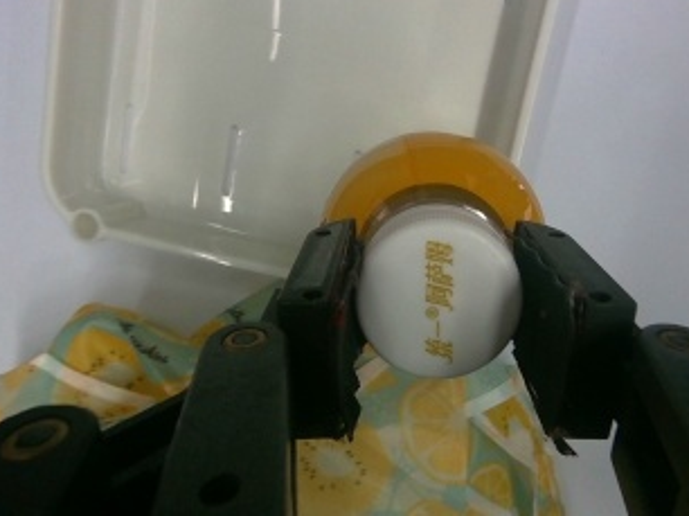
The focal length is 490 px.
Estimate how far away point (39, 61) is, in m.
0.247
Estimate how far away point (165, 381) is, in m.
0.201
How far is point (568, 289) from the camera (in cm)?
7.8
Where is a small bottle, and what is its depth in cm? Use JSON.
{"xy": [433, 194], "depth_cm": 10.0}
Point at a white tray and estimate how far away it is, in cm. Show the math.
Location: (233, 82)
Edges: (48, 125), (523, 125)
Size in the image = 523 − 48 = 475 px
Physical size ≈ 21.6 cm
Depth = focal length × physical size / size in the image = 490 × 21.6 / 475 = 22.3 cm
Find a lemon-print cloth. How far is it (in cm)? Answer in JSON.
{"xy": [444, 454], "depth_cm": 19.5}
